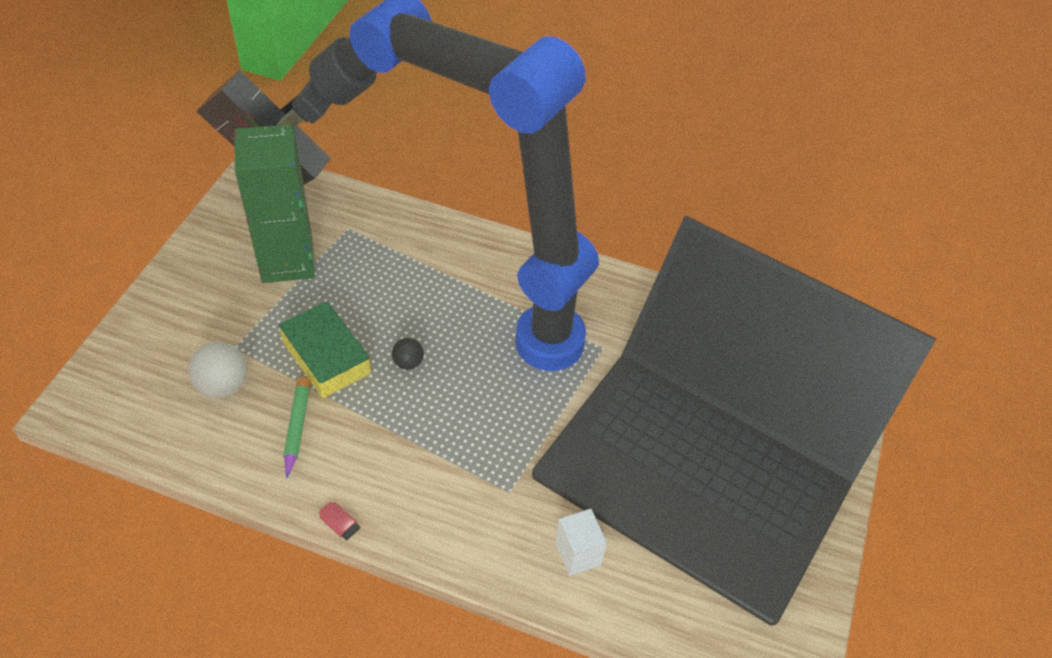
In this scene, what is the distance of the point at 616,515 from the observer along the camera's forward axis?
3.685 feet

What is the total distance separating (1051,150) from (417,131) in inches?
65.11

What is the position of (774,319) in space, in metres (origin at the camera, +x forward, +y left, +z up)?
(1.170, -0.289, 0.011)

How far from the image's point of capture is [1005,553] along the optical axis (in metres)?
1.902

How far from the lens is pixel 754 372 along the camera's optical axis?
1191 millimetres

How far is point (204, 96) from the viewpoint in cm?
258.8

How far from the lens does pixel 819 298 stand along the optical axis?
1.143 meters

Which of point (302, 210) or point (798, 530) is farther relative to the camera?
point (302, 210)

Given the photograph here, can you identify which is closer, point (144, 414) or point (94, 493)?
point (144, 414)

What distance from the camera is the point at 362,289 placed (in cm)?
132.0

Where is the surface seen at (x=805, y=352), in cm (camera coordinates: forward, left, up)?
(116.1, -32.2, -2.7)

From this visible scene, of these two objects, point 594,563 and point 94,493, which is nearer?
point 594,563

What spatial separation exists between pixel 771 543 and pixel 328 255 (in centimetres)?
67.9

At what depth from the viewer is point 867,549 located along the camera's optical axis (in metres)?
1.891

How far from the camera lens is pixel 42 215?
2305 mm

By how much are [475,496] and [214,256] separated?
1.648 ft

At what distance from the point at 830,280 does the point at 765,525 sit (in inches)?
51.31
